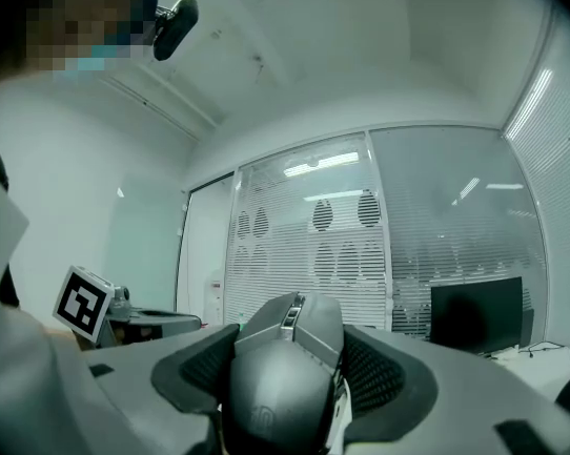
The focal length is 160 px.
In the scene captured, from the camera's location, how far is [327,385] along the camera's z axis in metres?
0.059

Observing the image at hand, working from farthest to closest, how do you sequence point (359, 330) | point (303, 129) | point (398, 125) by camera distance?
point (303, 129) > point (398, 125) > point (359, 330)

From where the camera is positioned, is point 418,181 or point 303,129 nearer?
point 418,181

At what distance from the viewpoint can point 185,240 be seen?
1753 millimetres

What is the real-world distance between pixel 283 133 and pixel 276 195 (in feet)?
2.085

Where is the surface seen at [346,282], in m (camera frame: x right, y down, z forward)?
(0.363, 0.320, 0.859)

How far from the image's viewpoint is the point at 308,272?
0.987 metres

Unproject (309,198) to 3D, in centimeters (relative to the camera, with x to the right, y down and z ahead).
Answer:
(17.6, -21.3, 112.8)

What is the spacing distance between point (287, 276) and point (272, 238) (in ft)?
1.022

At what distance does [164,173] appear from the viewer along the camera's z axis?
1.727m

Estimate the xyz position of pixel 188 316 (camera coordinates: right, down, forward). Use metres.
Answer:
(-0.145, 0.129, 0.194)

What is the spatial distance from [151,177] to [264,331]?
2.289 meters

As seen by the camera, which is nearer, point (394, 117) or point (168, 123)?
point (394, 117)

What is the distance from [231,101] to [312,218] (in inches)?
78.78

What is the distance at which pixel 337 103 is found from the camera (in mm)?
1222

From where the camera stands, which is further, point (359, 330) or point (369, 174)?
point (369, 174)

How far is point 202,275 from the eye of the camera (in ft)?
4.872

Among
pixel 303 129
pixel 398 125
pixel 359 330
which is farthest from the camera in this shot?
pixel 303 129

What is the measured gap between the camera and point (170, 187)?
176.0cm

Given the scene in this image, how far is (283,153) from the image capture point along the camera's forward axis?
1.344 m

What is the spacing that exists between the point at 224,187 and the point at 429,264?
1.846 m

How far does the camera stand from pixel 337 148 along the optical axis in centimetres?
112.2

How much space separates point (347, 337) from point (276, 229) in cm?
111.5
